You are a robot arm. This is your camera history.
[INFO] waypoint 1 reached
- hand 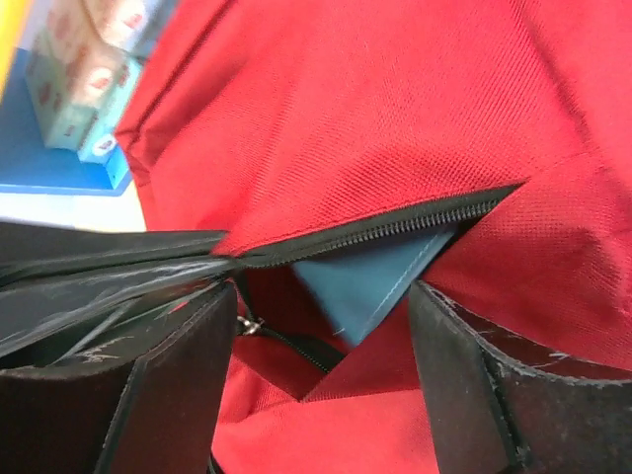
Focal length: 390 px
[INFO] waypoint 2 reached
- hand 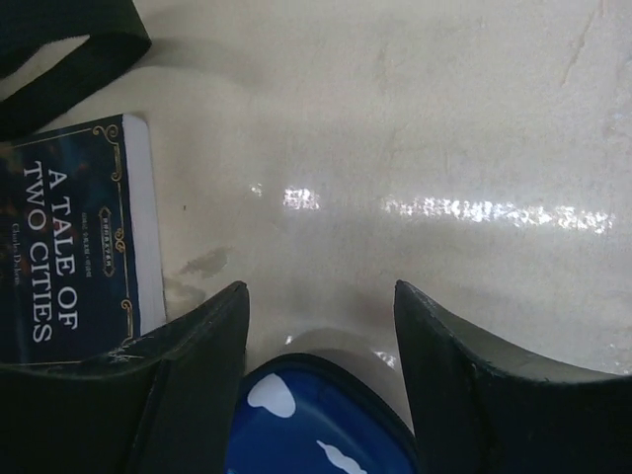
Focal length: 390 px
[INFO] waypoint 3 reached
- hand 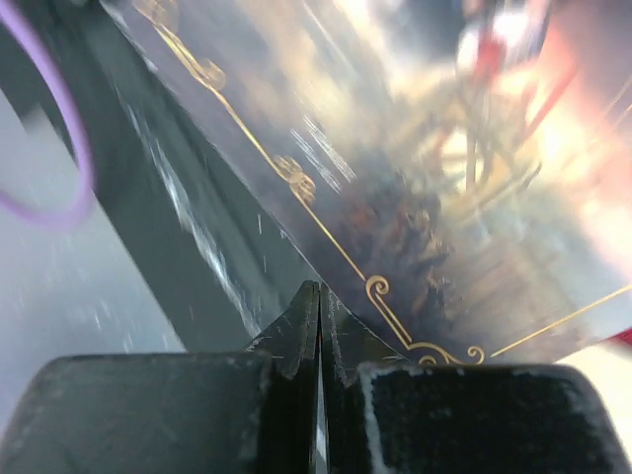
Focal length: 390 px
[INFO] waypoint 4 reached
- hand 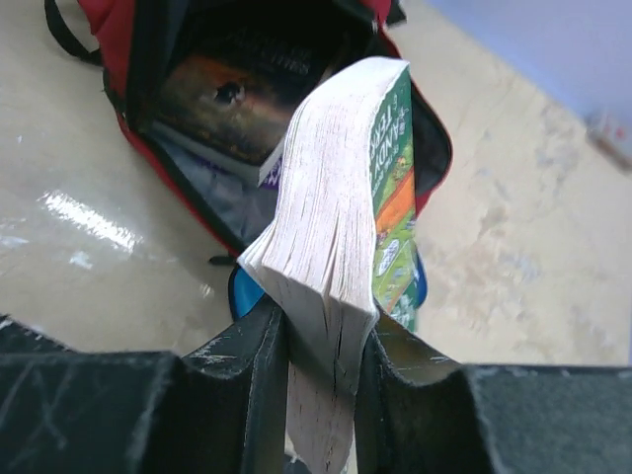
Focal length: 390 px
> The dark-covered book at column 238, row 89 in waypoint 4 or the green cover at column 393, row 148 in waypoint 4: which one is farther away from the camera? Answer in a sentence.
The dark-covered book is deeper.
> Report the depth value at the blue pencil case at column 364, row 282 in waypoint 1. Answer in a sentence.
That's 0.153 m.
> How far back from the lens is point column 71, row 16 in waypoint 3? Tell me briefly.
Depth: 0.194 m.
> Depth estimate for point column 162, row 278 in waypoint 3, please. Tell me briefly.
About 0.217 m.
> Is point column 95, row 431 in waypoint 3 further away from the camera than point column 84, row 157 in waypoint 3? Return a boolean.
False
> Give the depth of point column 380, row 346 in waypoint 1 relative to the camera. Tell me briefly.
Close to 0.151 m.
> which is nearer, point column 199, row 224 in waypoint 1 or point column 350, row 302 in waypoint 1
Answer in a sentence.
Point column 350, row 302 in waypoint 1 is closer.
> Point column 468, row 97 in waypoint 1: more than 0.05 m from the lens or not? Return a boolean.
True
